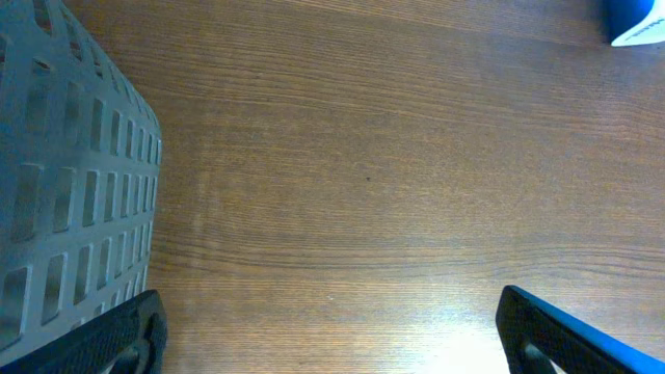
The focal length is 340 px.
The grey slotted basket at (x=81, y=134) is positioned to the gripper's left.
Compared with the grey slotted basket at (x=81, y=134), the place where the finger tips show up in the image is lower.
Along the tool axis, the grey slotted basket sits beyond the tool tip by 73 mm.
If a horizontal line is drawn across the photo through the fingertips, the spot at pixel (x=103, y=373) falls below it.
